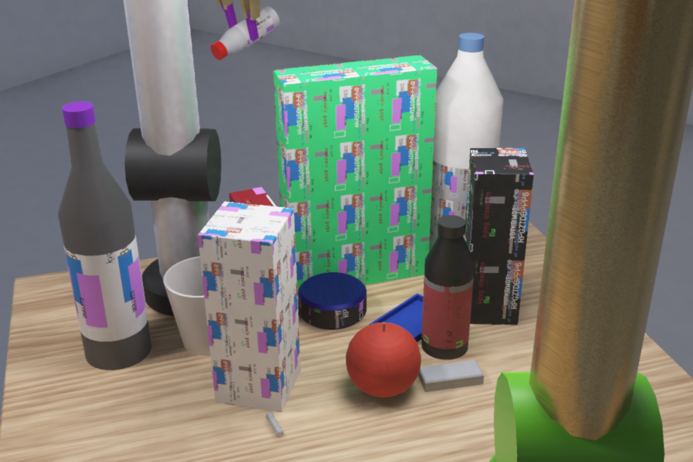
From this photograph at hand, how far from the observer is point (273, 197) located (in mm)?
3060

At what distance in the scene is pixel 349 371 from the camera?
0.898m

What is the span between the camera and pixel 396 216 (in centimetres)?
107.9

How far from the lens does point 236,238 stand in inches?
31.66

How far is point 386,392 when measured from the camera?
2.906 ft

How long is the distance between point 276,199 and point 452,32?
1.564 m

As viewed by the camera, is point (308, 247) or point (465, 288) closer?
point (465, 288)

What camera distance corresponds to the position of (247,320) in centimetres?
84.7

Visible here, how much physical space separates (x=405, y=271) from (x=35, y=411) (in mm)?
485

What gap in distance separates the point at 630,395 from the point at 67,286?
29.28 inches

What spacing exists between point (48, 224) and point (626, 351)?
257.0 centimetres

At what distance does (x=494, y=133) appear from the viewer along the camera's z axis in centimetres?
105.4

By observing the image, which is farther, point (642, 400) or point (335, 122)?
point (335, 122)

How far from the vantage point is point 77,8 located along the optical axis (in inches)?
171.69

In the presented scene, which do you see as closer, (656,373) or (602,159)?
(602,159)

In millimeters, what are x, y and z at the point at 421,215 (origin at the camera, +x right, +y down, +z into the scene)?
(96, -20, 1090)

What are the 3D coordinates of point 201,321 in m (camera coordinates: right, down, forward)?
(-0.162, 0.101, 0.950)
